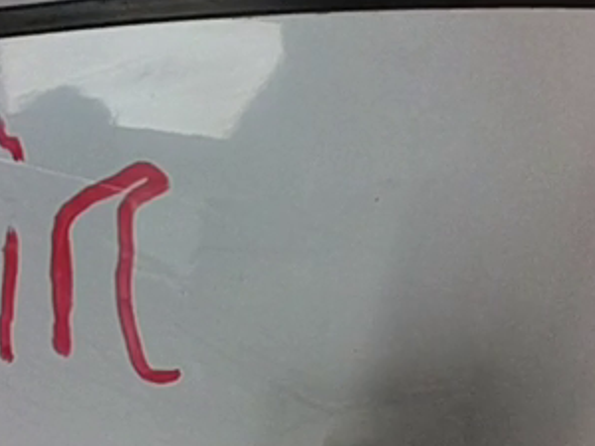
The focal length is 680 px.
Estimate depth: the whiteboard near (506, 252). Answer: 11.1 cm.
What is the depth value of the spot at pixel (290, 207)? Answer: 11.1 cm.
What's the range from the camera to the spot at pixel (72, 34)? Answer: 10.6 cm.
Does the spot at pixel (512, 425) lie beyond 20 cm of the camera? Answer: No.
